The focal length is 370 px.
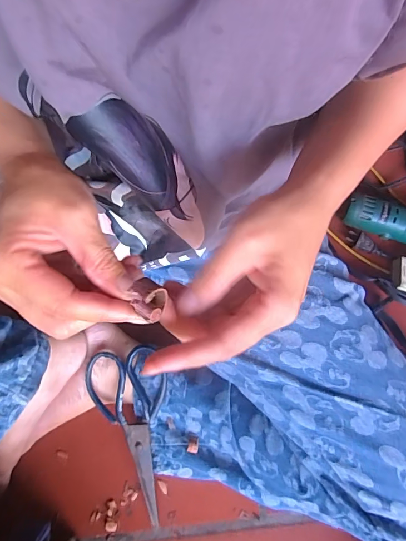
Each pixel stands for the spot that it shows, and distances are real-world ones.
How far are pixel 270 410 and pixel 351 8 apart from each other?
330 mm

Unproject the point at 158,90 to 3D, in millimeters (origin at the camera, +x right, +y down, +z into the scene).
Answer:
(-28, -116, 237)

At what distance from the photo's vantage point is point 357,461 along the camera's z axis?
0.343 meters

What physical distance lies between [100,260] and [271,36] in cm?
14.5

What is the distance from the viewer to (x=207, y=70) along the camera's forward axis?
20.0 centimetres

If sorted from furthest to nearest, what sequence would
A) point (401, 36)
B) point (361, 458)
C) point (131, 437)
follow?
1. point (131, 437)
2. point (361, 458)
3. point (401, 36)

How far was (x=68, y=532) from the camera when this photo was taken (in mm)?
455

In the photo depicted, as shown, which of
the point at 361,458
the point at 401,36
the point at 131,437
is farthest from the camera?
the point at 131,437

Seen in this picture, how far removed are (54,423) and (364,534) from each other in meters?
0.355

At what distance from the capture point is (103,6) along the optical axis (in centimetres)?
20.8

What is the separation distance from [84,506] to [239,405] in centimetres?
23.2

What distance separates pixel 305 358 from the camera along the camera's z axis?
354 millimetres

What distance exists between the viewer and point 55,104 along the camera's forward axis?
0.207 metres

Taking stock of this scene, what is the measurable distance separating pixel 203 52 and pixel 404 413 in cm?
34.5

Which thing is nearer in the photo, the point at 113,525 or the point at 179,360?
the point at 179,360

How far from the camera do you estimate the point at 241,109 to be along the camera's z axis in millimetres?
234

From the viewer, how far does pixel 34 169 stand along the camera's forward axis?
0.210 m

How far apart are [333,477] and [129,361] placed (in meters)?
0.251

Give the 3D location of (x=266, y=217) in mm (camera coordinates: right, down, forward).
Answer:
(36, -30, 211)

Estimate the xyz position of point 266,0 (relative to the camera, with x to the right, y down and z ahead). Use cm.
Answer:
(2.9, -12.3, 16.7)

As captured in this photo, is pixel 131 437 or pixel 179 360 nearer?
pixel 179 360

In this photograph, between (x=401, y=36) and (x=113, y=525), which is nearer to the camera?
(x=401, y=36)

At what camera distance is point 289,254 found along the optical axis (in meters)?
0.209
